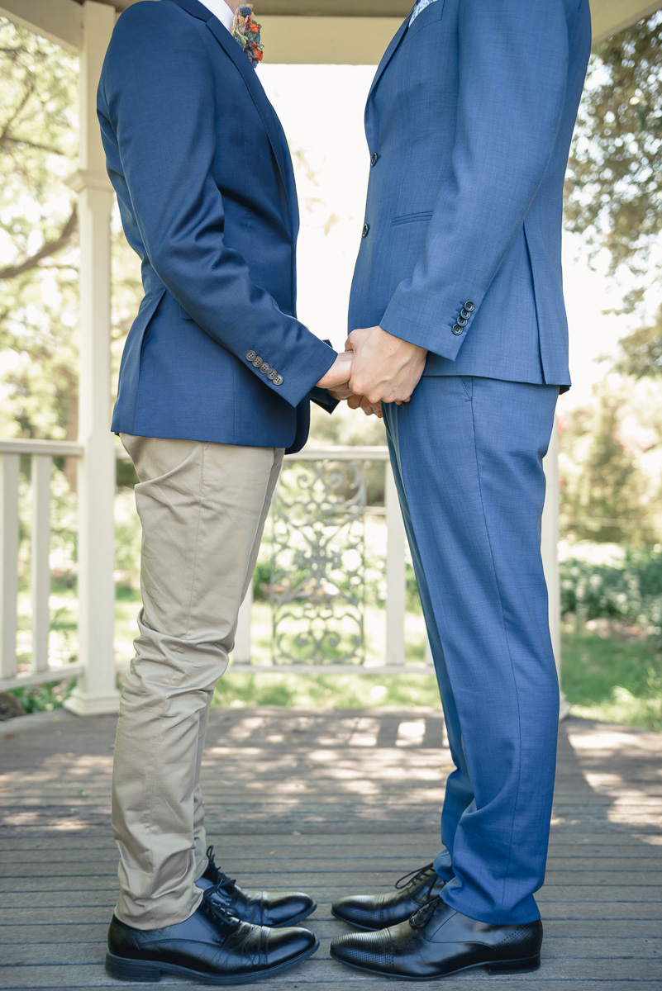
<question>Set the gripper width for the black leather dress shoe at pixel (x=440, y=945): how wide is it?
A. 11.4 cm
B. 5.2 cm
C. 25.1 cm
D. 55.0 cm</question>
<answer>A</answer>
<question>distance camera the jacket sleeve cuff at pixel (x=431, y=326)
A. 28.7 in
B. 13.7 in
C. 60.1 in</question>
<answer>C</answer>
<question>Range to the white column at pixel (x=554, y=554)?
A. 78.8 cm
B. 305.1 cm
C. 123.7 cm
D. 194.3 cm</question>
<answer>B</answer>
